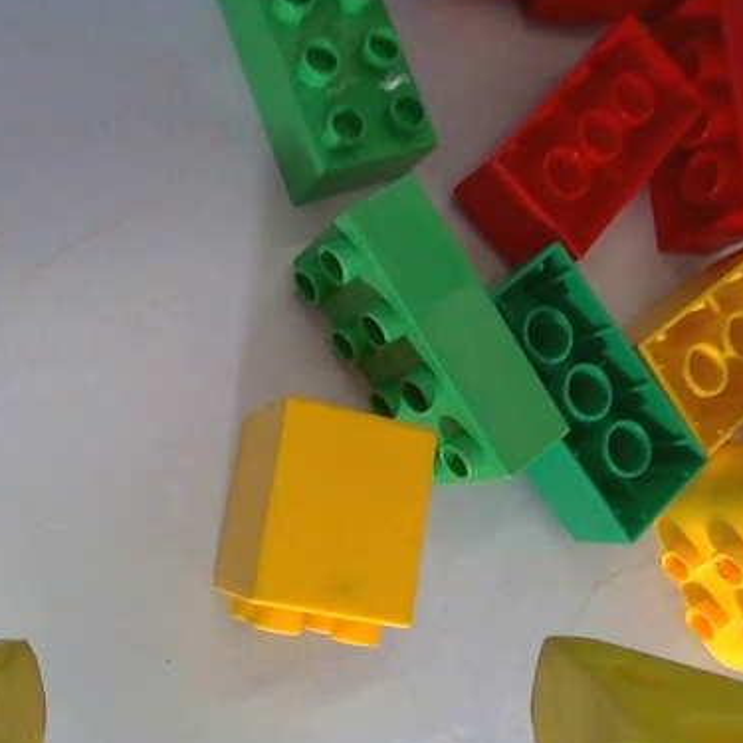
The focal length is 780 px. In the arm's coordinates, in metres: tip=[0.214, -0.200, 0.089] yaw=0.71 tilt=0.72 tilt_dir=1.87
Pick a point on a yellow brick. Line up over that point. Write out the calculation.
Yellow brick: at (323, 516)
Spot straight below the gripper: (170, 625)
Error right in the picture ~ 0.022 m
Error up in the picture ~ 0.022 m
Picture right, in the arm's axes = (cos(yaw), sin(yaw)) = (cos(0.71), sin(0.71)) = (0.758, 0.652)
Picture up, in the arm's axes = (-sin(yaw), cos(yaw)) = (-0.652, 0.758)
Move = error right * picture right + error up * picture up = 0.022 * (0.758, 0.652) + 0.022 * (-0.652, 0.758) = (0.002, 0.031) m
Goal = tip + move = (0.214, -0.200) + (0.002, 0.031) = (0.216, -0.169) m
Length of the move = sqrt(0.002**2 + 0.031**2) = 0.031 m
Lined up to begin with (within 0.02 m)? 0.031 >= 0.02, so no
